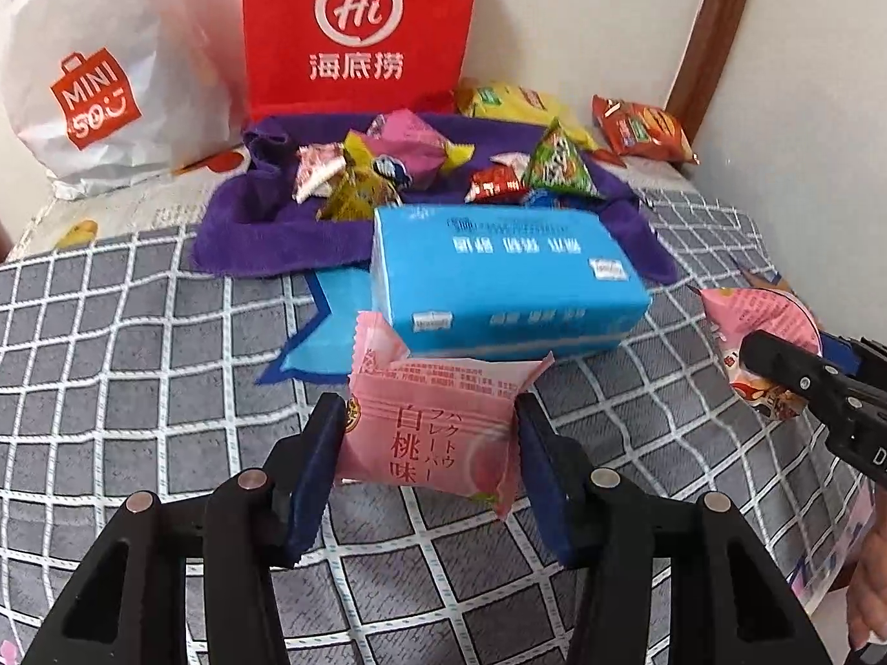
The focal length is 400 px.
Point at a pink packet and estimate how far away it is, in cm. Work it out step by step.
Pixel: (435, 425)
Edges: (350, 393), (517, 434)
Span in the image = √((517 − 350)² + (434 − 393)²) = 172 px
Real span ≈ 4.5 cm
Distance = focal length × real span / span in the image = 400 × 4.5 / 172 = 10.5 cm
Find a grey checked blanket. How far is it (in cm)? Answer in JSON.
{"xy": [105, 367], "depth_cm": 18.6}
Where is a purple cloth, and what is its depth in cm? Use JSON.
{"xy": [252, 230], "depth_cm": 23.3}
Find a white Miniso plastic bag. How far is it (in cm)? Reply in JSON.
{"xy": [116, 95], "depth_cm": 24.8}
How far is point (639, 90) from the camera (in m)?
0.548
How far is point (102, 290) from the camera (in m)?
0.222
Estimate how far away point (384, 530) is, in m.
0.159
